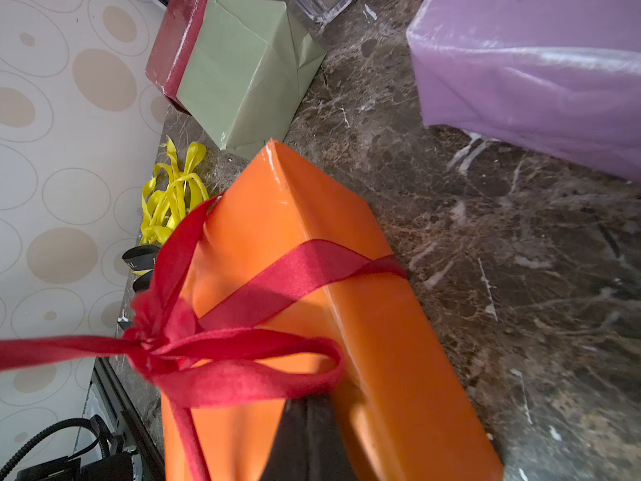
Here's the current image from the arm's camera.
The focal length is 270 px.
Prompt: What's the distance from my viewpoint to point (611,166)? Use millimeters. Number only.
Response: 131

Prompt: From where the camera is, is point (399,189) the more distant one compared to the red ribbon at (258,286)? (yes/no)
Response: yes

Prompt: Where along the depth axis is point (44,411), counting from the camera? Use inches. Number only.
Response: 20.3

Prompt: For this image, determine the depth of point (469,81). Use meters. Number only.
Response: 0.126

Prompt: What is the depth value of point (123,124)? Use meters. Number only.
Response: 0.549

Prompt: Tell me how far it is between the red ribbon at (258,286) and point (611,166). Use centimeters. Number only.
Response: 17.2

